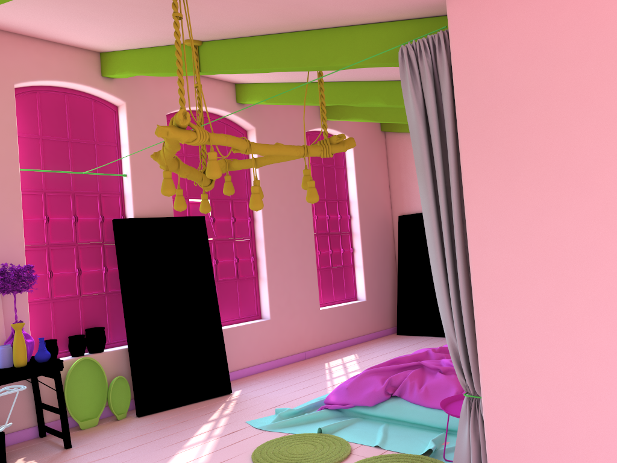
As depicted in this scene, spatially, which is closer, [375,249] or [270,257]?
[270,257]

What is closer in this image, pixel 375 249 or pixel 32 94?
pixel 32 94

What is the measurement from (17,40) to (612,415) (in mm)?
6087

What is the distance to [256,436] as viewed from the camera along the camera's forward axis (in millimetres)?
4862

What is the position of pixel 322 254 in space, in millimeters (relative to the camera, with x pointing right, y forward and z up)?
(240, 9063, -279)

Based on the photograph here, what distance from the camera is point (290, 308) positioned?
8097 millimetres

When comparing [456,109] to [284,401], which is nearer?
[456,109]

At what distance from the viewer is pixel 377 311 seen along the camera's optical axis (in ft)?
31.8

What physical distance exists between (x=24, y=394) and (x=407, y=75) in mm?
4768

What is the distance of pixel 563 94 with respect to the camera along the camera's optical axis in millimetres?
2464

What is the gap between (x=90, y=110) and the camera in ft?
20.6

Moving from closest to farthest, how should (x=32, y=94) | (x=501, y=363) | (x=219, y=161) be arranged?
(x=501, y=363) → (x=219, y=161) → (x=32, y=94)

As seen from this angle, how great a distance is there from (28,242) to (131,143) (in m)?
1.62

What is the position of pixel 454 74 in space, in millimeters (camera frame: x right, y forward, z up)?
(772, 2833, 865)

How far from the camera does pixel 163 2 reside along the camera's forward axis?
3643 millimetres

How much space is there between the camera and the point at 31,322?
562cm

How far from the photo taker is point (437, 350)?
18.7 feet

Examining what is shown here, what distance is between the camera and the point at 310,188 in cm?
405

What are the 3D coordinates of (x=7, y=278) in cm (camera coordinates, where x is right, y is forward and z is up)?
(-276, 490, -38)

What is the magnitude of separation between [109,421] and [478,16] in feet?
17.2

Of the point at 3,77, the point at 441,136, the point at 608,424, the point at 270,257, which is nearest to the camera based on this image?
the point at 608,424

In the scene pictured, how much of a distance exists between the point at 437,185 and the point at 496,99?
55 centimetres

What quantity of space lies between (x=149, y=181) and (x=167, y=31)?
2331 mm
